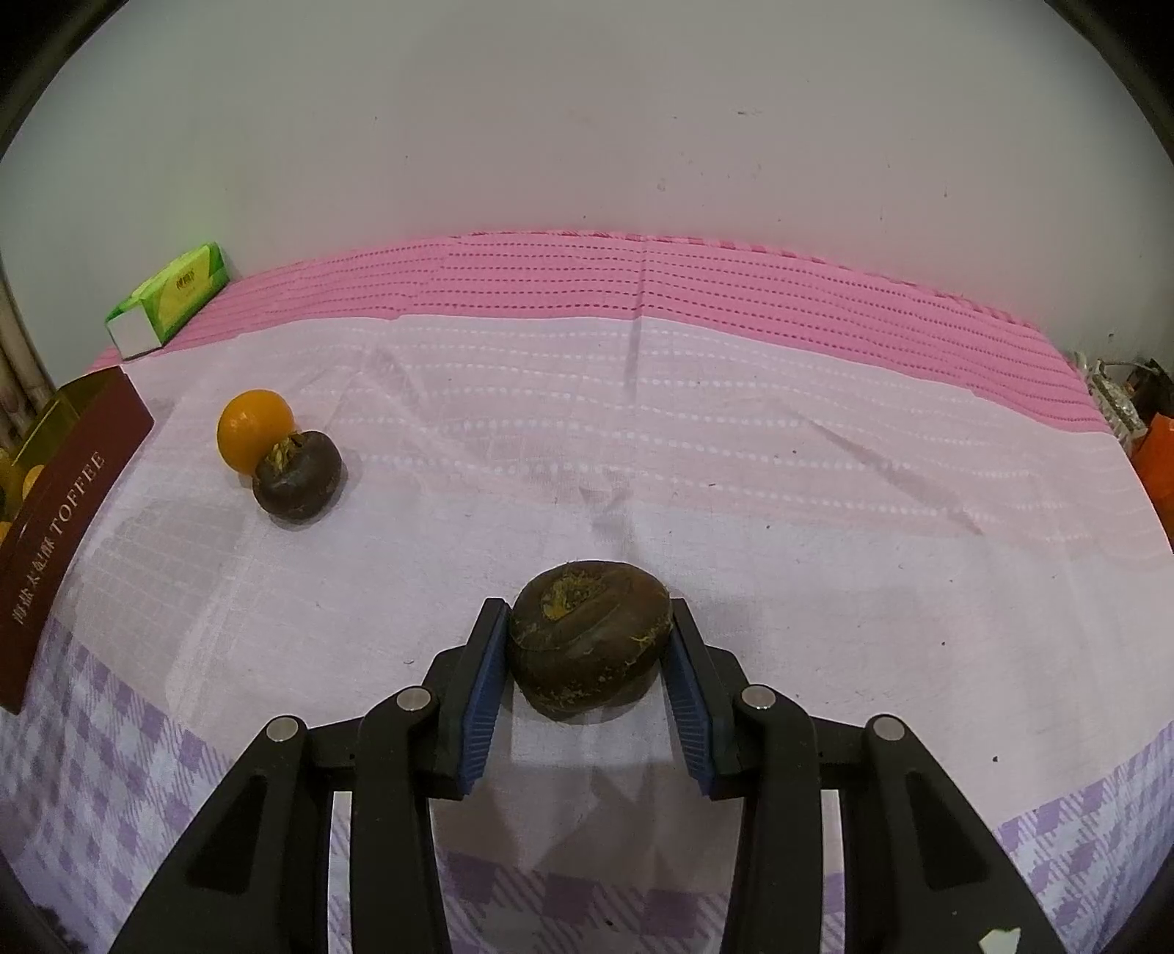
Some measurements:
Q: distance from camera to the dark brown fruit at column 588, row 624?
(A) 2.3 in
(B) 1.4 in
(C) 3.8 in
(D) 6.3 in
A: C
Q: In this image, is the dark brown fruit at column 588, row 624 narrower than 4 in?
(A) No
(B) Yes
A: B
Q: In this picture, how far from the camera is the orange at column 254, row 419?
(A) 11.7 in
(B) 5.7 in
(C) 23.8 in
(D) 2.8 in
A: B
